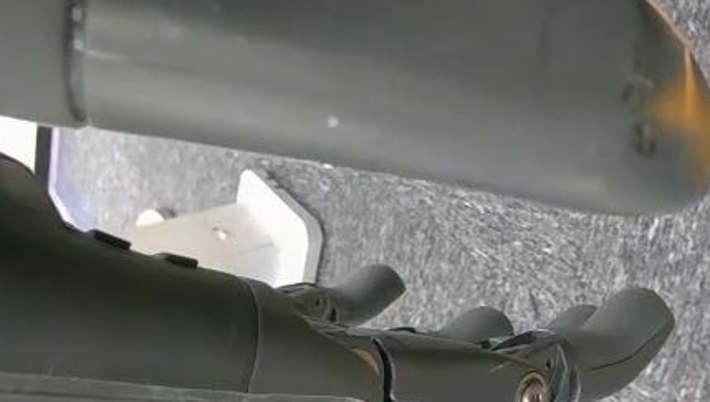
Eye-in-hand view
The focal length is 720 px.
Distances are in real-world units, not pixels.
Operator: Distance between the spot at 318,187 and the spot at 358,191 please
Robot: 3.9 in
Operator: How far back from the lens is the spot at 240,202?
Robot: 48.3 in
Operator: I want to know how far the spot at 686,270 is from the spot at 467,267.
Robot: 11.1 in
Operator: What's the depth of the spot at 686,270 in this frame?
Robot: 23.9 in
Operator: Estimate depth: the spot at 528,214.
Robot: 29.8 in
Operator: What's the straight distance from the spot at 528,214 over to the spot at 240,202?
Robot: 23.6 in
Operator: Which is the more distant of the spot at 358,191 and the spot at 467,267?
Robot: The spot at 358,191
Operator: Does the spot at 318,187 sit beyond the 30 in mark from the camera?
Robot: Yes
